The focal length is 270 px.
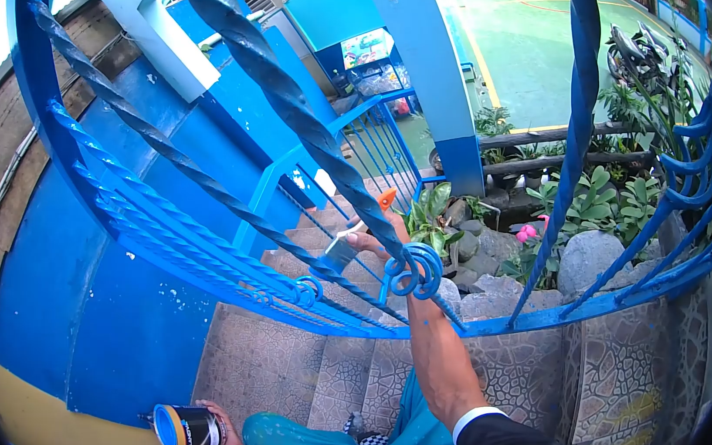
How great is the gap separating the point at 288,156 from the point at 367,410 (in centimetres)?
91.9

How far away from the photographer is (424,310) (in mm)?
392

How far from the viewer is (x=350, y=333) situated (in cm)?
94.7

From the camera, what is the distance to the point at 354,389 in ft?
3.304

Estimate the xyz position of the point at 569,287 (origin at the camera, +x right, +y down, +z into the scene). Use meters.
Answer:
(0.592, 0.190, 0.554)

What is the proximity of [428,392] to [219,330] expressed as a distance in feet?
6.459

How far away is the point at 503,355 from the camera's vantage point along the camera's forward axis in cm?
57.4

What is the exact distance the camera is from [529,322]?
457 mm

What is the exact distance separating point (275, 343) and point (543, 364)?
4.835 feet

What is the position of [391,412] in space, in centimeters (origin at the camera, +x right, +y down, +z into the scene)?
(12.6, 66.2, 75.1)

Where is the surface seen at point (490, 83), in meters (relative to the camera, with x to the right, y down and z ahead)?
(2.208, -2.227, 3.512)

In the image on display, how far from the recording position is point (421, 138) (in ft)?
10.655

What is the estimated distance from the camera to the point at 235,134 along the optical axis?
220.8 cm

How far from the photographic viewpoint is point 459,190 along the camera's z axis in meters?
2.284

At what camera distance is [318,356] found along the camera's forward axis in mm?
1345

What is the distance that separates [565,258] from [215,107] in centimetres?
252.6
